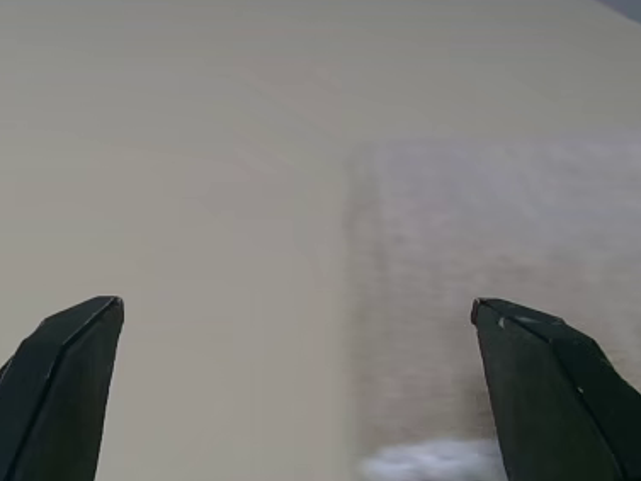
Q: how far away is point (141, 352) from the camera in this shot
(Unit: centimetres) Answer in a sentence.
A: It's about 25.4 centimetres away.
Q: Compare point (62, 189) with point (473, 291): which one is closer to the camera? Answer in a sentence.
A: The closer one is point (473, 291).
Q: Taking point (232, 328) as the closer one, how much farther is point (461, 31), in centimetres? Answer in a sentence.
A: The gap is 46.5 centimetres.
